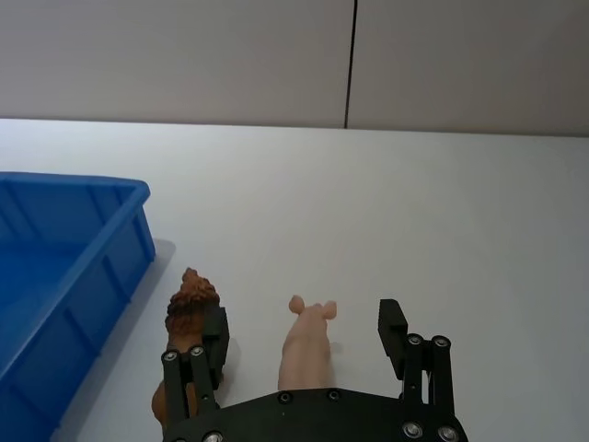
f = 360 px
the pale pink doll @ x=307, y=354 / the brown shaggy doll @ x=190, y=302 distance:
7.2 centimetres
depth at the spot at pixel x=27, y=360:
18.5 centimetres
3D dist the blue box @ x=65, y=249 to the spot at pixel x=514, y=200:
47.0 centimetres
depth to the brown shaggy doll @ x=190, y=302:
20.6 centimetres
